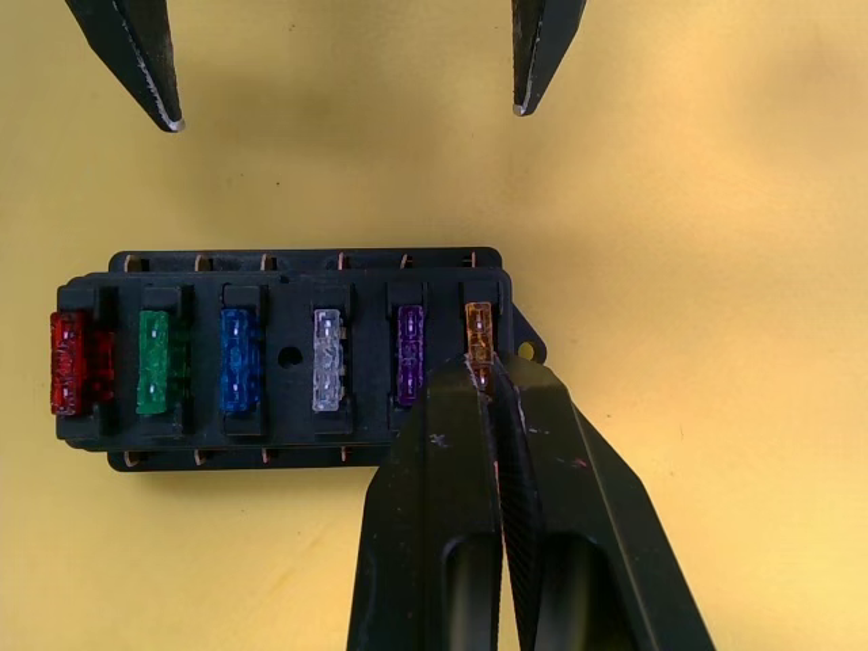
(1) Give an estimate of the overall length of the green fuse at (164, 366).
Solution: about 18 mm
(2) Length of the seated red fuse at (83, 365)?
Solution: about 18 mm
(3) For this image, determine the depth of the seated red fuse at (83, 365).
Solution: about 94 mm
